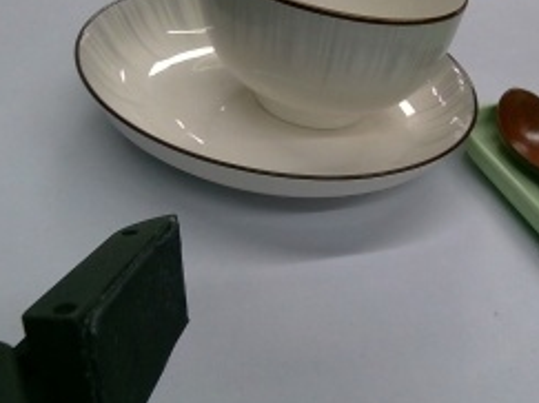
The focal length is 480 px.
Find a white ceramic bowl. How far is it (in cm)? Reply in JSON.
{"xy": [331, 40], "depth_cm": 16.9}
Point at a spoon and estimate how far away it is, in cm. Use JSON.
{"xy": [533, 131], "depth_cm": 25.3}
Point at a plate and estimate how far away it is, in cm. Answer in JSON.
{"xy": [189, 116], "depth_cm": 22.7}
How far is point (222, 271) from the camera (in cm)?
17.5
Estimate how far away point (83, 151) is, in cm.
20.8
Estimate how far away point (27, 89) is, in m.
0.23
